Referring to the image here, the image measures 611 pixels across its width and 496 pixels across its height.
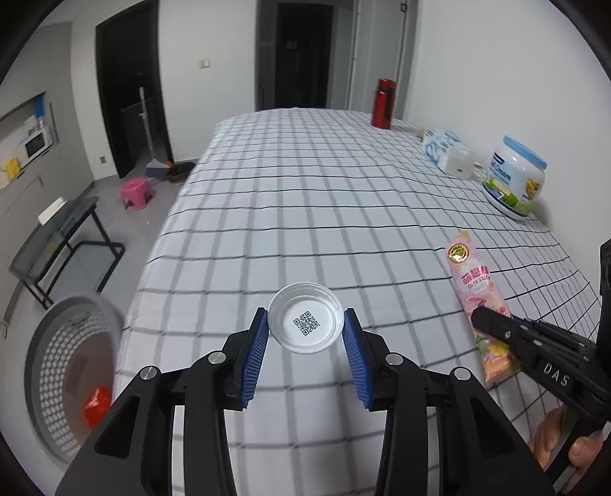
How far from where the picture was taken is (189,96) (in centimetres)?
160.6

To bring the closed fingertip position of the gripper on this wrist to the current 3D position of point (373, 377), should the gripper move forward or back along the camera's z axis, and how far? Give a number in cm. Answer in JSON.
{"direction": "back", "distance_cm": 6.0}

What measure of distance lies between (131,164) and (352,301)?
317.6cm

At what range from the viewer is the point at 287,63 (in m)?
2.521

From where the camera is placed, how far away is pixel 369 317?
207 millimetres

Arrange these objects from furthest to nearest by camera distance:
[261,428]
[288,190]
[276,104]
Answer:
[276,104] → [288,190] → [261,428]

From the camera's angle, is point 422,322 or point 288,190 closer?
point 422,322

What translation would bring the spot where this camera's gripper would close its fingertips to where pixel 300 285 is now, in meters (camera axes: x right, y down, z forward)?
(-0.003, -0.017, 0.003)

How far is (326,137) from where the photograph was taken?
56.2 cm

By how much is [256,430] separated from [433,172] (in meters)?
0.571

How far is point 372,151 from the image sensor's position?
1.659 feet

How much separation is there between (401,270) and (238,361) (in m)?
0.217

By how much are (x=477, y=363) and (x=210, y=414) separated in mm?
234

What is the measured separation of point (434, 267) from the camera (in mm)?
254

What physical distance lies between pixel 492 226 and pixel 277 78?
137.53 inches

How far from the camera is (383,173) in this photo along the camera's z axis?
1.384 feet

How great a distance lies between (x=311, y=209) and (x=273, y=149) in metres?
0.249

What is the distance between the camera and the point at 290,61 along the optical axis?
8.230ft

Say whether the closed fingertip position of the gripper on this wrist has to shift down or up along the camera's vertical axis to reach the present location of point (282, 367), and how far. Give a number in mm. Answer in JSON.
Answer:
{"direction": "down", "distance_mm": 55}

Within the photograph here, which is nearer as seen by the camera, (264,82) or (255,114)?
(255,114)

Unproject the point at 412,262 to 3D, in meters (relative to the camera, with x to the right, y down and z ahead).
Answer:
(0.126, 0.009, 0.259)

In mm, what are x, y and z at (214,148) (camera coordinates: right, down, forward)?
(-219, -255, 492)

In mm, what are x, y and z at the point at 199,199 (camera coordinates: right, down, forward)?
(-165, -86, 330)

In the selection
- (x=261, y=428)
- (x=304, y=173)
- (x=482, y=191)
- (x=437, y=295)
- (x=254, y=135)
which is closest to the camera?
(x=261, y=428)

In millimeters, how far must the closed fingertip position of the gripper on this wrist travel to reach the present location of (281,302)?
16

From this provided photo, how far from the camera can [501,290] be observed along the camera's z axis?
0.228 meters

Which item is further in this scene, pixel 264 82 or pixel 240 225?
pixel 264 82
